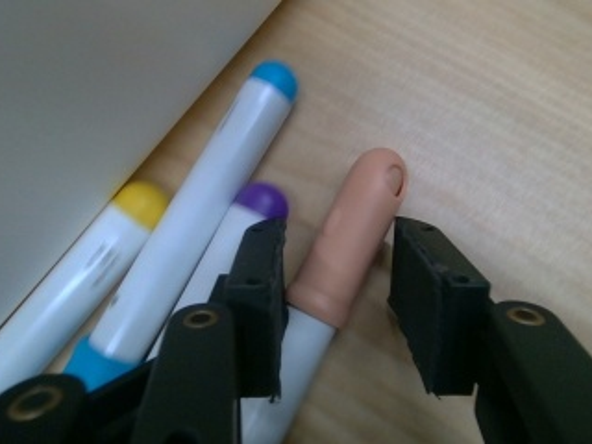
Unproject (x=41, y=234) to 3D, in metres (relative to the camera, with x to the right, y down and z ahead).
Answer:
(-0.060, 0.003, 0.097)

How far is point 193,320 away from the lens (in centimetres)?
6.8

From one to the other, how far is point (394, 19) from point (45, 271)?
0.412 ft

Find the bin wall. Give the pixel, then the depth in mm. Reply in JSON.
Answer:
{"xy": [54, 111], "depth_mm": 78}

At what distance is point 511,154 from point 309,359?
0.266ft

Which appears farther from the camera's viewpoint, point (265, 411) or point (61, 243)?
point (61, 243)

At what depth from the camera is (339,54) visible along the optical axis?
125mm

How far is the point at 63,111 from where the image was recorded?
0.080 m

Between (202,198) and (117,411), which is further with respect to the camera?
(202,198)

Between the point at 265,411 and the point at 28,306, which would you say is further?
the point at 28,306

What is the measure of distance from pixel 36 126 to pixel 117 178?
3.1 cm

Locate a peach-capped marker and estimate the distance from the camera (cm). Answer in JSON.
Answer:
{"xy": [350, 222], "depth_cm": 10.3}

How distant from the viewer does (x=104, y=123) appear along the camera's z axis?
0.091 m

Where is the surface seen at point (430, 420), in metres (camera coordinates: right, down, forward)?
(0.035, 0.051, 0.102)

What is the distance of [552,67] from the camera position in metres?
0.119

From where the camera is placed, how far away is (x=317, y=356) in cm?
9.9

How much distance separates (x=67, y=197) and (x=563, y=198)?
0.427 feet

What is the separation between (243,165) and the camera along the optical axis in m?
0.109

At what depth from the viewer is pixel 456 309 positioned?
6.8cm
